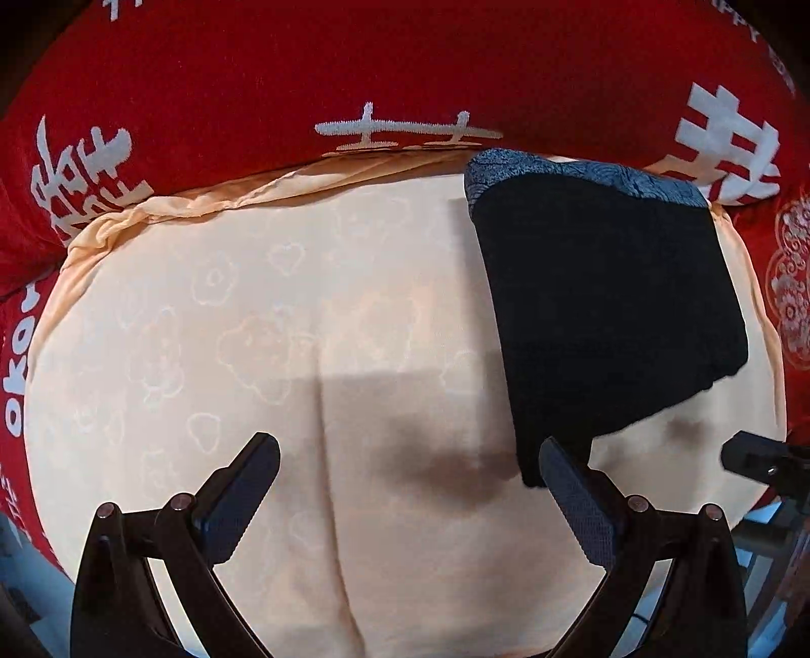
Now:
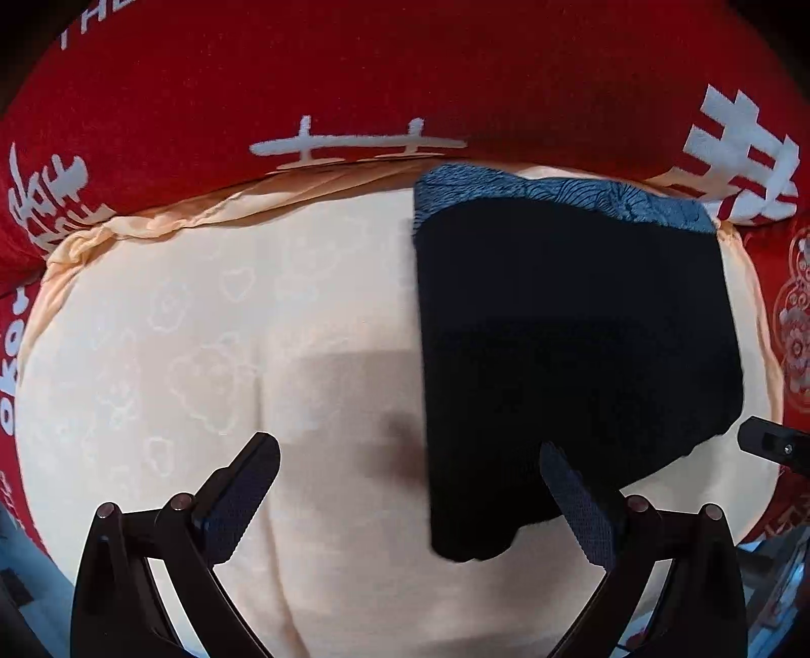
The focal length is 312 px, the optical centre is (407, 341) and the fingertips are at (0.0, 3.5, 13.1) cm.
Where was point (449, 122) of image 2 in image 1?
[489, 115]
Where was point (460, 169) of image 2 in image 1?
[506, 152]
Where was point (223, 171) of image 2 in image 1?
[277, 151]
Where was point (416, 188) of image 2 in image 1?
[469, 168]
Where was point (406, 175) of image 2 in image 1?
[445, 163]
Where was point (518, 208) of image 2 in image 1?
[556, 183]
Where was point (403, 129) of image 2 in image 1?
[452, 119]
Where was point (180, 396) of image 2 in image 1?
[230, 367]
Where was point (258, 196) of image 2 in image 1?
[310, 176]
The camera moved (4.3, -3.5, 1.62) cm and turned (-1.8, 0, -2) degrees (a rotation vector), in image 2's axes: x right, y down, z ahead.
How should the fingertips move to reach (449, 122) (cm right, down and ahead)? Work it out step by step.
Same point in image 1: (489, 115)
Lens distortion: too large to triangulate
Estimated depth ≈ 16.9 cm
Right of the camera ≈ 2.8 cm
Down from the camera ≈ -14.6 cm
Offset = (right, down, depth) − fingertips = (2.8, -14.6, 16.9) − (0.0, 3.5, 13.1) = (2.8, -18.1, 3.8) cm
Between the fingers? no
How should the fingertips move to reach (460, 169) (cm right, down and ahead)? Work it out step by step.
Same point in image 1: (506, 152)
Lens distortion: too large to triangulate
Estimated depth ≈ 16.4 cm
Right of the camera ≈ 3.2 cm
Down from the camera ≈ -10.2 cm
Offset = (right, down, depth) − fingertips = (3.2, -10.2, 16.4) − (0.0, 3.5, 13.1) = (3.2, -13.7, 3.3) cm
Between the fingers? no
